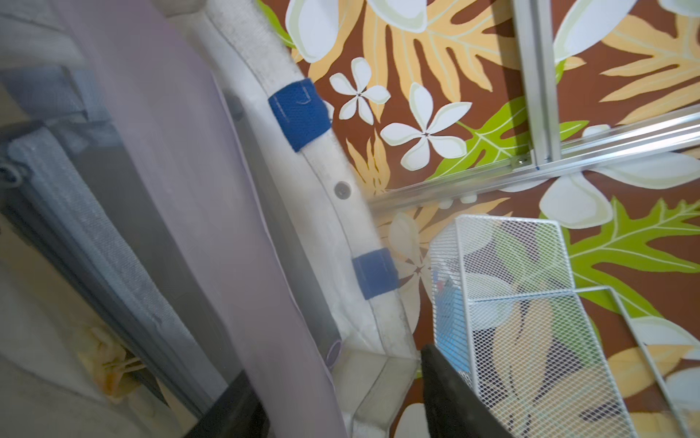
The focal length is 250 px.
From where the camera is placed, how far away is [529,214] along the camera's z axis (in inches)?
14.26

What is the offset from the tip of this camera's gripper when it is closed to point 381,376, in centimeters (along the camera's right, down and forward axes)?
(2.8, 7.7, 11.6)

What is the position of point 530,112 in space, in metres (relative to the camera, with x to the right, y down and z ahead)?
(0.238, -0.128, 0.321)

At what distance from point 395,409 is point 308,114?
208mm

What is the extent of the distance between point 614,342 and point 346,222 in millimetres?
275

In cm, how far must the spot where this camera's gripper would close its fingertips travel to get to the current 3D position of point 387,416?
11.6

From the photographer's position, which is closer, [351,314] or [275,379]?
[275,379]

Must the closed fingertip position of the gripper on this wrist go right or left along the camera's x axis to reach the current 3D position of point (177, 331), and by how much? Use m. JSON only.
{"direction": "left", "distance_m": 0.080}

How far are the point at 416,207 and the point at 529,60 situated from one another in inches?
10.79

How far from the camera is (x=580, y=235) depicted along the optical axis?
306mm

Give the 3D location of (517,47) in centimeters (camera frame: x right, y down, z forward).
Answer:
(19.6, -18.4, 28.3)

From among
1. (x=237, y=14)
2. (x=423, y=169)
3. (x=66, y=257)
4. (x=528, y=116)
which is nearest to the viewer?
(x=66, y=257)

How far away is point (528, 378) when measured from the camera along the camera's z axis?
249mm

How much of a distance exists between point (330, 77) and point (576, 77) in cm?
32.9

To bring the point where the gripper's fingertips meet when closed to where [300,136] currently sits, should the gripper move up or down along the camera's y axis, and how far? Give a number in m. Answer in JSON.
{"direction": "up", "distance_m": 0.107}

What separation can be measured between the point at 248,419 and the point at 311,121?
15.9cm

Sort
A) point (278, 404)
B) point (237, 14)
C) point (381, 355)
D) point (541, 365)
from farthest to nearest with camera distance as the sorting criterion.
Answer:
point (541, 365) > point (381, 355) > point (237, 14) > point (278, 404)

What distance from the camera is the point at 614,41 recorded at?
0.27 metres

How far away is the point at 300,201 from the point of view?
0.706 feet

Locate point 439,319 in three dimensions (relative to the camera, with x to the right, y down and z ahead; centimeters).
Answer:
(8.4, 8.7, 22.7)

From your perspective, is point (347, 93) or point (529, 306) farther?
point (347, 93)

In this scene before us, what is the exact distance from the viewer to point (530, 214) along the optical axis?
36.1cm

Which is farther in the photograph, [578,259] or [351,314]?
[578,259]

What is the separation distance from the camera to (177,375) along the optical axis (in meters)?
0.12

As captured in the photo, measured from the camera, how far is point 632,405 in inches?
8.00

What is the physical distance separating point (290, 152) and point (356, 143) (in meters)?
0.29

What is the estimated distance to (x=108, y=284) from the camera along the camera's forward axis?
10.1 cm
